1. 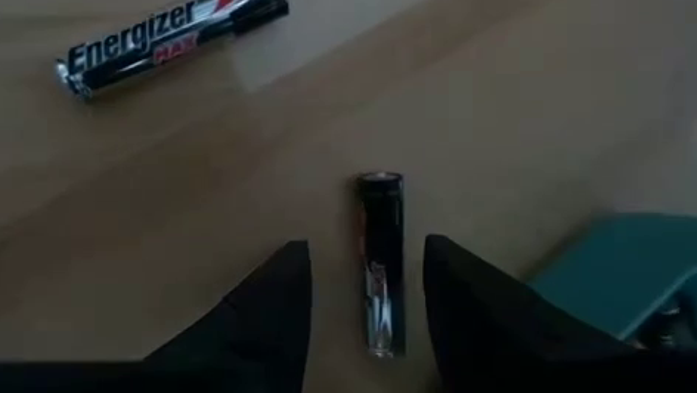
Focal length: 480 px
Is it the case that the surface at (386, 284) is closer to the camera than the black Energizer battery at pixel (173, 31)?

No.

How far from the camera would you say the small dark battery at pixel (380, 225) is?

The small dark battery at pixel (380, 225) sits about 0.109 metres away.

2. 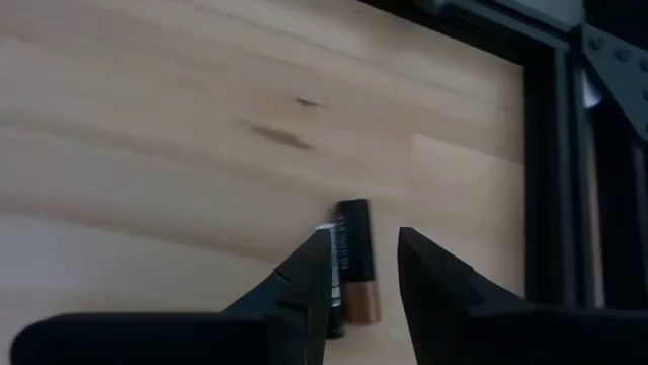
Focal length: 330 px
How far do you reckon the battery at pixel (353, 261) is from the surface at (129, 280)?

Approximately 0.081 metres.

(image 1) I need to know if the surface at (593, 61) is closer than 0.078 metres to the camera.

No.

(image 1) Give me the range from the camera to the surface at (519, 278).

Its depth is about 0.136 metres.

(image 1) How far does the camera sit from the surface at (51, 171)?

Around 0.083 metres.

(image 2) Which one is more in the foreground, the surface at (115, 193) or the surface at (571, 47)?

The surface at (115, 193) is nearer.

